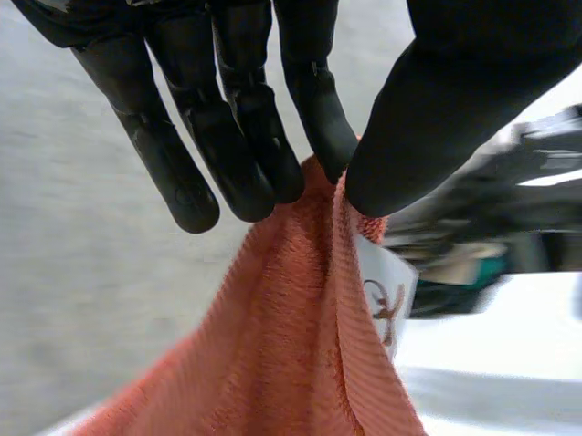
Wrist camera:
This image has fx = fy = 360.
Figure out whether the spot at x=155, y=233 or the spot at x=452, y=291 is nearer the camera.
the spot at x=452, y=291
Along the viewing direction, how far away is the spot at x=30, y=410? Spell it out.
forty-nine centimetres
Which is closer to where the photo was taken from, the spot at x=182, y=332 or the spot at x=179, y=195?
the spot at x=179, y=195
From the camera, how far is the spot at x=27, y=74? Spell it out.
fifty-five centimetres
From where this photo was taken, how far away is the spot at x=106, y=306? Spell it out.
fifty-eight centimetres
